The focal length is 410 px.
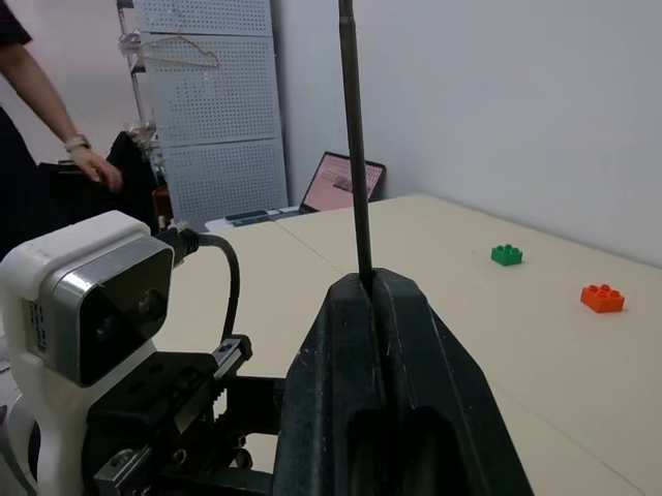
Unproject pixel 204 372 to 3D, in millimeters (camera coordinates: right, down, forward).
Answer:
(-45, 46, 150)

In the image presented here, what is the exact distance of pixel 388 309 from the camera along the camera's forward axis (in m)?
0.076

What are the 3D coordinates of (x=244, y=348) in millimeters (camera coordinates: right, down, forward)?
(-37, 45, 184)

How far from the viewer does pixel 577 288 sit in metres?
0.509

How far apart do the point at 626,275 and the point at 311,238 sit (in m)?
0.461

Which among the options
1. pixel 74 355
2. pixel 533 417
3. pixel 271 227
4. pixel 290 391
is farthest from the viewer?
pixel 271 227

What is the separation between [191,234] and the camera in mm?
171

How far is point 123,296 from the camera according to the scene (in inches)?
4.88

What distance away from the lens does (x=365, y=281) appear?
0.092 metres

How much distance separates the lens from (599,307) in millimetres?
456

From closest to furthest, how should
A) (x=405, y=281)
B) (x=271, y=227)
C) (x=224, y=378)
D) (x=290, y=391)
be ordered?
(x=290, y=391) < (x=405, y=281) < (x=224, y=378) < (x=271, y=227)

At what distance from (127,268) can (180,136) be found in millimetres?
1247

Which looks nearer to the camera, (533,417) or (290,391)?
(290,391)

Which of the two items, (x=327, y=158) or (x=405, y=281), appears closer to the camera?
(x=405, y=281)

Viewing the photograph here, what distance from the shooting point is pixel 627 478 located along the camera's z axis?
0.901 ft

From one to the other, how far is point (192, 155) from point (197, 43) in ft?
1.070

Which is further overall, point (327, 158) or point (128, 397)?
point (327, 158)

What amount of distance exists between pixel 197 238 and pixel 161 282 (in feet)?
0.121

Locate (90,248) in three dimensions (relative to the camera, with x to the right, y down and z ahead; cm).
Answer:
(-7.1, 0.0, 12.1)

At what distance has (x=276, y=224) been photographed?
0.778 meters

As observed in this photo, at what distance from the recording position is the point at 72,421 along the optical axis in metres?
0.128

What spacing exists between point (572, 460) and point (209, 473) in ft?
0.902
